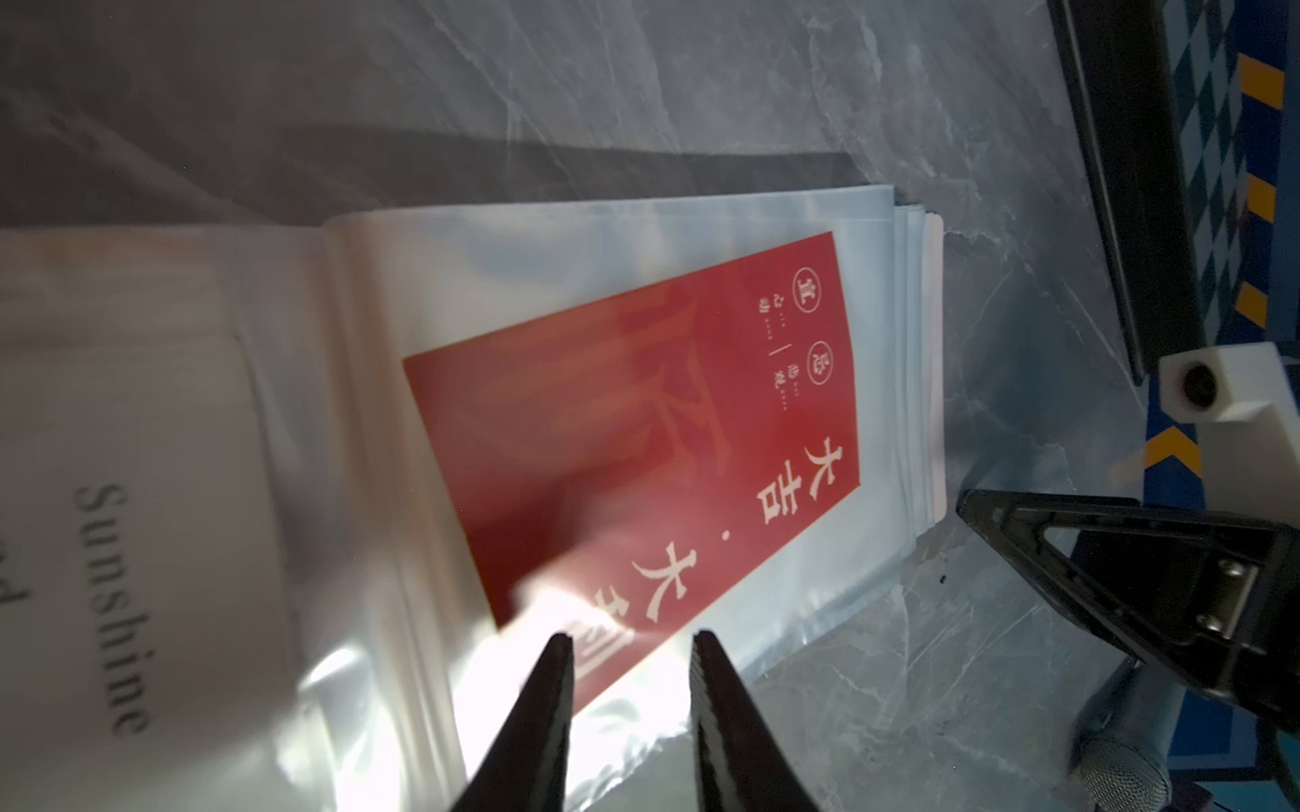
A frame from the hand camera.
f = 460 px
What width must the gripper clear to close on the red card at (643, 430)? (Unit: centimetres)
Around 9.2 cm
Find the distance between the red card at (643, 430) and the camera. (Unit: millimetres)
Around 123 mm
